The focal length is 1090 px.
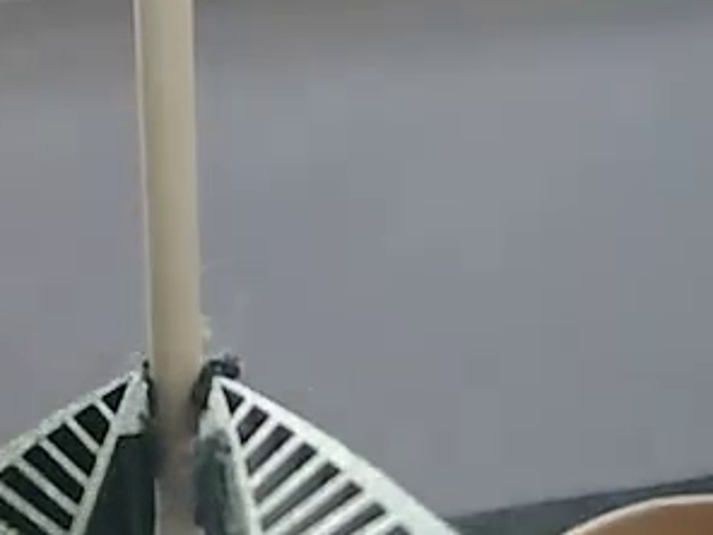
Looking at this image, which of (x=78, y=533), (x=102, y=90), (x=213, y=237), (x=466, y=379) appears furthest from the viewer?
(x=466, y=379)

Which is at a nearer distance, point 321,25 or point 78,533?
point 78,533

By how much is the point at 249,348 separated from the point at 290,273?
3.5 centimetres

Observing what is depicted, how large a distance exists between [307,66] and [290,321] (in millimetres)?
101

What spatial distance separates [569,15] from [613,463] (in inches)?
7.94

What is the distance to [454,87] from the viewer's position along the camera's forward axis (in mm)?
379

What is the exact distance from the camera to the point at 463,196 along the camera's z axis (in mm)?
403

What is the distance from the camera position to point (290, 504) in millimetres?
107

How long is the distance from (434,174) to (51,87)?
13.9cm

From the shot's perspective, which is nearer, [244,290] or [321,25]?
[321,25]

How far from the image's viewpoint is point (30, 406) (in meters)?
0.397

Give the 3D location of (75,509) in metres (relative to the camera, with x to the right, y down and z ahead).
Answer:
(-0.028, 0.024, 0.107)

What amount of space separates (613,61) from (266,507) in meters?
0.312

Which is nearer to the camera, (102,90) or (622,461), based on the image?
(102,90)

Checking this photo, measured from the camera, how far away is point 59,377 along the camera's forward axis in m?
0.395

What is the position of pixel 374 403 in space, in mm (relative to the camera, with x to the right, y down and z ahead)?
(7, 54, 438)

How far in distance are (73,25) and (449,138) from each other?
137 millimetres

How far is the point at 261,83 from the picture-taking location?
36.0 cm

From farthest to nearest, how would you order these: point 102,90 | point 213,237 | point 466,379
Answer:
1. point 466,379
2. point 213,237
3. point 102,90

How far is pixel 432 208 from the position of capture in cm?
40.2

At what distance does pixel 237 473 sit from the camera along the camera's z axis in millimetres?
112

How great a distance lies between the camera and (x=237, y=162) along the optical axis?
14.69 inches

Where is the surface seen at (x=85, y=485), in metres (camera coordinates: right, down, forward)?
(-0.028, 0.023, 0.111)
